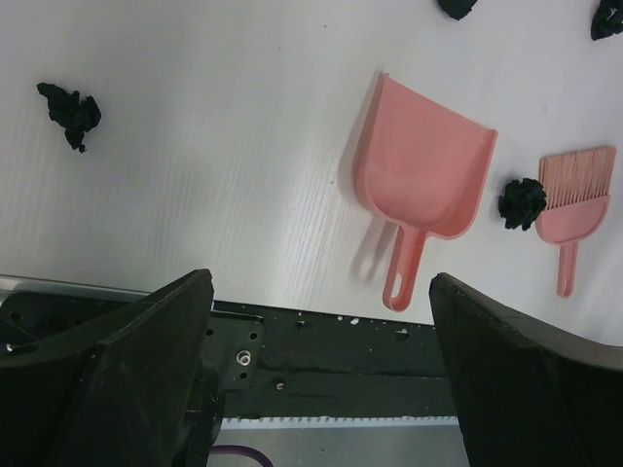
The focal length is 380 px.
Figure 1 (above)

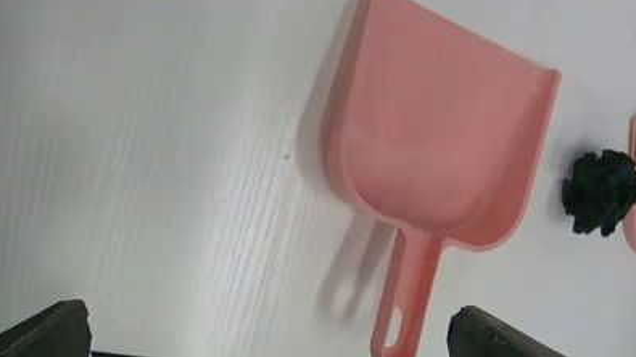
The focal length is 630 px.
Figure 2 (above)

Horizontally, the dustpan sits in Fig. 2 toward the right.
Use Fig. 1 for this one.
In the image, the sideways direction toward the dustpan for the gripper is right.
